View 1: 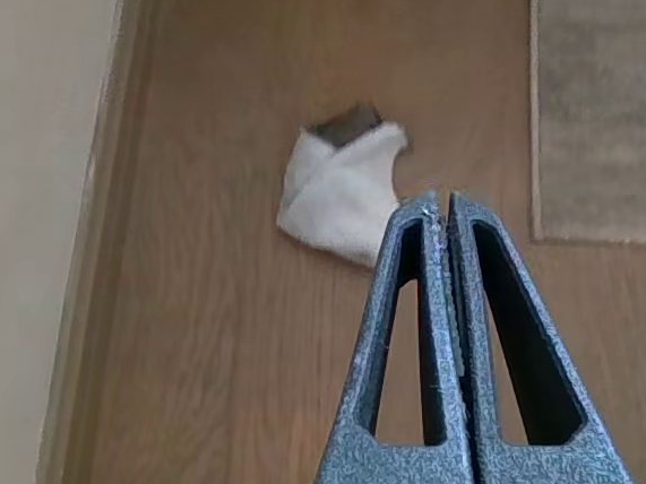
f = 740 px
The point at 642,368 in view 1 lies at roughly 68 cm from the camera.
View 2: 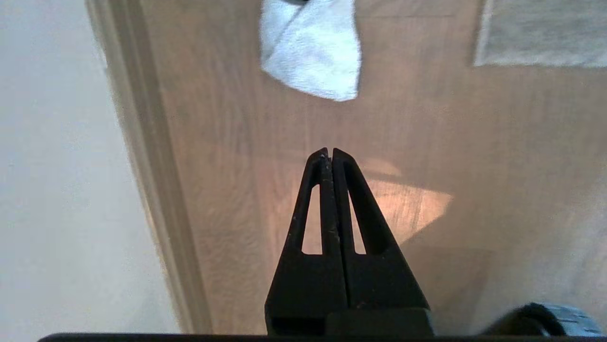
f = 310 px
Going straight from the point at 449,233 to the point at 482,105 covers 20 cm.
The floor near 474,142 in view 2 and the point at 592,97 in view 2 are 13 cm apart.
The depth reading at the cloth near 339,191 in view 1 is 69 cm.
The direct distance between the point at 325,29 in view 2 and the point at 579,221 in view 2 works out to 45 cm.
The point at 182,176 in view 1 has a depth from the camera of 75 cm.
